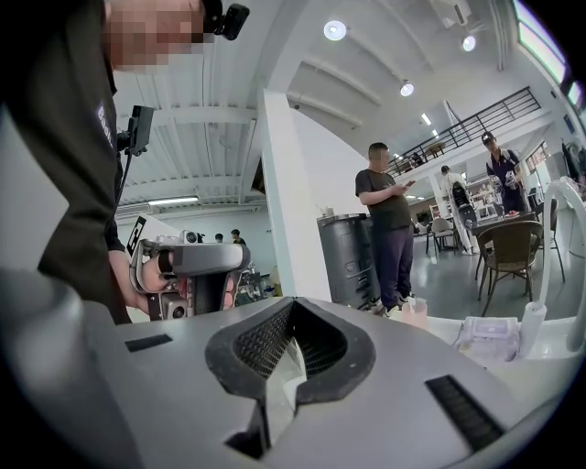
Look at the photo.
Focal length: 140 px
Does the camera see point (397, 199) at a greater distance than point (181, 258)? Reply YES or NO. YES
What's the range from the camera to point (257, 169)? In cm, please. A rough figure will do. 267 centimeters
Taking point (320, 180) as the reference, how far behind it is point (254, 219) in depth? In cm, please. A rough figure will do. 228 centimeters
What depth does the camera see point (276, 203) at? In cm, please. A rough figure will do. 88 centimeters
From the camera, how far is point (399, 295)? In cm, please. A rough figure will do. 109 centimeters
